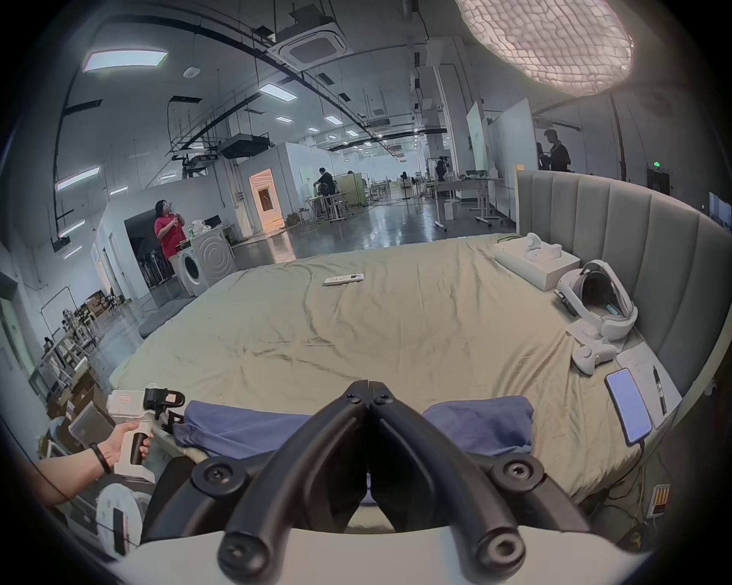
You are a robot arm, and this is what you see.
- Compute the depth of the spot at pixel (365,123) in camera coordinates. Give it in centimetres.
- about 582.2 cm
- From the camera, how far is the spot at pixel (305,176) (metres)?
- about 6.577 m
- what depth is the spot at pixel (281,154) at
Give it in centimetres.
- about 595.2 cm
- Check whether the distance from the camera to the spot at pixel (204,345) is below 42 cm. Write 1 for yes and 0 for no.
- 0
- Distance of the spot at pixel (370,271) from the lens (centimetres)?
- about 89.6 cm
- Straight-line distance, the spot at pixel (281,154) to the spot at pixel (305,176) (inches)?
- about 45.6 in
